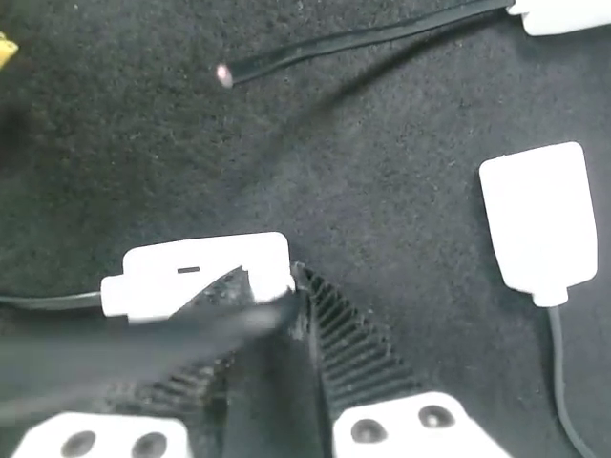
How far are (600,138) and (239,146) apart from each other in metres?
0.14

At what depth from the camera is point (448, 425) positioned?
76mm

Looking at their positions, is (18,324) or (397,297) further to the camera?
(397,297)

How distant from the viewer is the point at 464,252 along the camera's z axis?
0.524 feet

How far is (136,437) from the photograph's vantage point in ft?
0.23

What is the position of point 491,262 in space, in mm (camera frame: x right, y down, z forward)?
(71, 15, 161)

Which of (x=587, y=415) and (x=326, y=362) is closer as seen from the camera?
(x=326, y=362)

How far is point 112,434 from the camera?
0.07 metres

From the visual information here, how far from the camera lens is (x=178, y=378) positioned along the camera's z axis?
3.44 inches

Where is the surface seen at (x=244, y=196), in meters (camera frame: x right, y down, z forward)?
(-0.019, -0.009, 0.146)

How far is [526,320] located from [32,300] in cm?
17.0

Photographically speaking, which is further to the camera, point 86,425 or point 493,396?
point 493,396

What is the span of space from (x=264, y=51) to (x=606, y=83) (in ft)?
0.44

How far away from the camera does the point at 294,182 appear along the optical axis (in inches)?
5.86

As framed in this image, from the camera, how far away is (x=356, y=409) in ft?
0.26

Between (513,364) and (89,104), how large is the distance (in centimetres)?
17.3

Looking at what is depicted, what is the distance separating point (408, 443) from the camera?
7.3 cm

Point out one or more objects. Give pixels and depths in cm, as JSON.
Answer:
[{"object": "white socket", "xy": [196, 277], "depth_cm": 12.6}]
